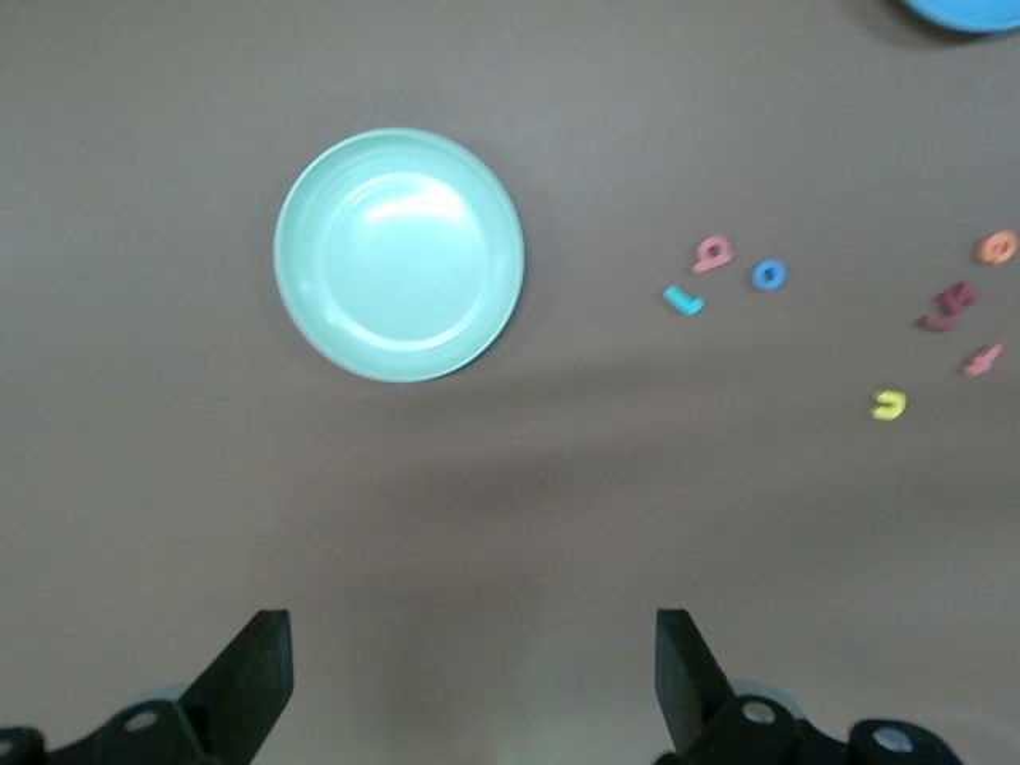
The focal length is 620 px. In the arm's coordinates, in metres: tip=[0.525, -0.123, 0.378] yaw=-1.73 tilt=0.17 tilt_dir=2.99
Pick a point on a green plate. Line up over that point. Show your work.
Green plate: at (399, 257)
Going straight down, the gripper lands at: (501, 350)
Offset right in the picture ≈ -0.082 m
Offset up in the picture ≈ 0.081 m
Picture right, in the arm's axes = (cos(yaw), sin(yaw)) = (cos(-1.73), sin(-1.73)) = (-0.159, -0.987)
Picture up, in the arm's axes = (-sin(yaw), cos(yaw)) = (0.987, -0.159)
Move = offset right × picture right + offset up × picture up = -0.082 × (-0.159, -0.987) + 0.081 × (0.987, -0.159) = (0.093, 0.068) m
Goal = tip + move = (0.525, -0.123) + (0.093, 0.068) = (0.618, -0.055) m
Distance to move = √(0.093² + 0.068²) = 0.115 m
Lined up already (within 0.02 m)? 0.115 ≥ 0.02, so no
